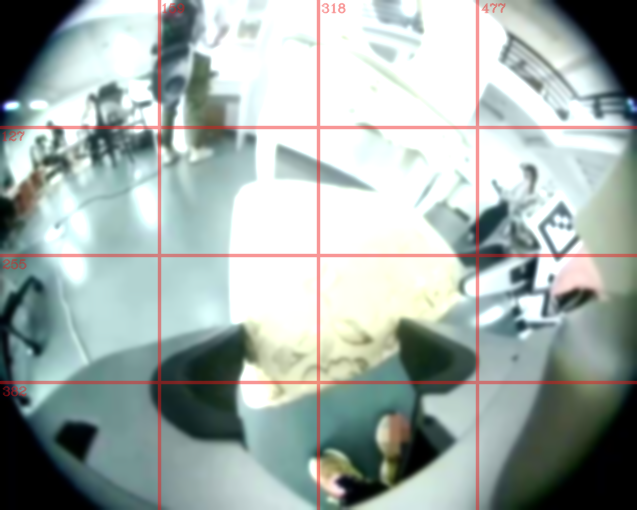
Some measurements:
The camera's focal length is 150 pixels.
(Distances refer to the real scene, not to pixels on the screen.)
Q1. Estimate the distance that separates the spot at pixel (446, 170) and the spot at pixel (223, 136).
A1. 2.512 m

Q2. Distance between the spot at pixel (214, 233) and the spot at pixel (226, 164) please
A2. 0.890 m

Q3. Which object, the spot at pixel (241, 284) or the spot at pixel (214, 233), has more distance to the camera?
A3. the spot at pixel (214, 233)

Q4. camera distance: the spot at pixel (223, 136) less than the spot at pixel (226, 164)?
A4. nope

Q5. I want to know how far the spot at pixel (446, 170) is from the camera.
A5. 0.620 m

